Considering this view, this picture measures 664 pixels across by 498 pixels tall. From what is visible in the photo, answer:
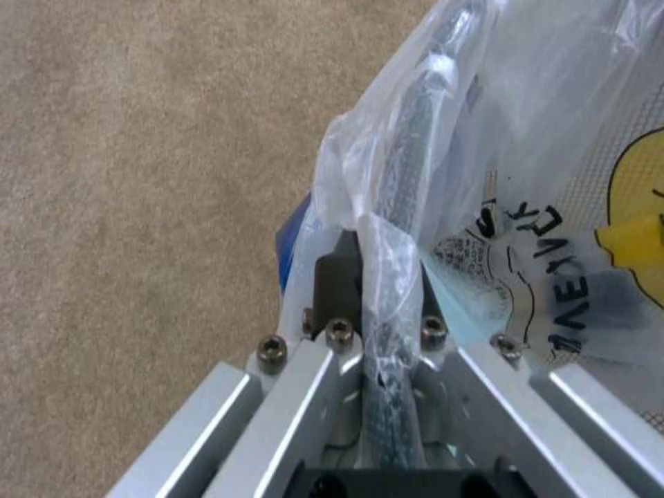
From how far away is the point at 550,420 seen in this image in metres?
0.068

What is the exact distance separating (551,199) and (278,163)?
0.294m

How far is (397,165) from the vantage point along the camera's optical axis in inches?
4.37

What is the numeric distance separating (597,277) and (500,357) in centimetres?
18.1

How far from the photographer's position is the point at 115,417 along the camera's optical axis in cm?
30.8

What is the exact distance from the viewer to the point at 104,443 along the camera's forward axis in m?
0.301

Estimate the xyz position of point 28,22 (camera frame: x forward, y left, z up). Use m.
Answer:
(0.380, 0.348, 0.197)

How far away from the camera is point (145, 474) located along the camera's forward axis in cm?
6.1

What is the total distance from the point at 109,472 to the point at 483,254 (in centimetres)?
35.0

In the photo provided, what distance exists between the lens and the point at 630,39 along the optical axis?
6.33 inches

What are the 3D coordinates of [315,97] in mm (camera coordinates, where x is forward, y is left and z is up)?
(456, 21, 157)

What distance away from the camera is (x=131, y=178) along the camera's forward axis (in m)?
0.364

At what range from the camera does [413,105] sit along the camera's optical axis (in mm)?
110

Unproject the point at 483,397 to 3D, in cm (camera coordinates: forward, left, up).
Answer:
(7.8, -3.6, -2.6)

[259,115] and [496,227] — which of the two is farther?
[259,115]

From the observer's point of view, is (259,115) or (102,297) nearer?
(102,297)

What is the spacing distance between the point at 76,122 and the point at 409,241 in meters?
0.412

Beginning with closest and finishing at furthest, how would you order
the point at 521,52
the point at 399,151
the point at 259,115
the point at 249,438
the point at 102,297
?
the point at 249,438 < the point at 399,151 < the point at 521,52 < the point at 102,297 < the point at 259,115

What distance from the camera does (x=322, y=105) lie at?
1.496ft

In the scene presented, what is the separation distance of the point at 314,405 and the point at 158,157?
1.217 ft

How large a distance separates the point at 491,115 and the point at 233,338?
28.3cm

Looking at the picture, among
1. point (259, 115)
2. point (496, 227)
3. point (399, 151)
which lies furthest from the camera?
point (259, 115)
